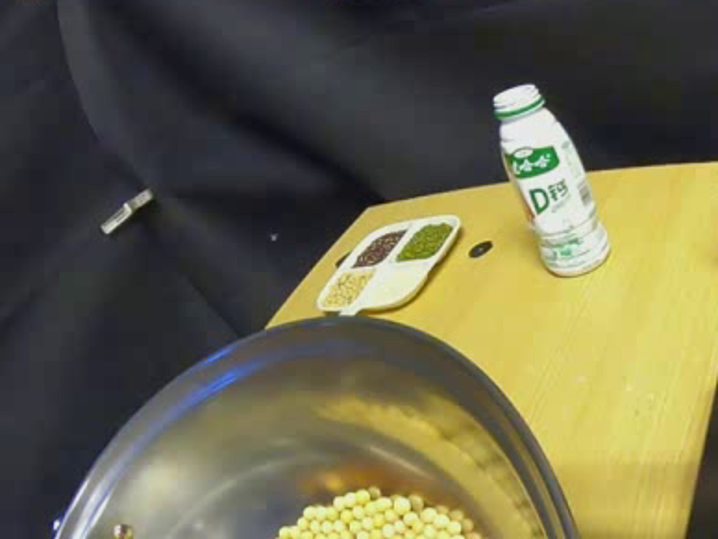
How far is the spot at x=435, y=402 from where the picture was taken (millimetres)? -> 188 millimetres
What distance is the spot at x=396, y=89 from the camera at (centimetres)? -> 84.1 centimetres
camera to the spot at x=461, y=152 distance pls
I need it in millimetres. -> 865 millimetres
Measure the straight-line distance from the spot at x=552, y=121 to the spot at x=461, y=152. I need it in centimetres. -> 39.3 centimetres
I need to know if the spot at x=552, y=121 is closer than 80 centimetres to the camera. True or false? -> true
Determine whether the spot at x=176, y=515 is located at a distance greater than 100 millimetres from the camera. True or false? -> true
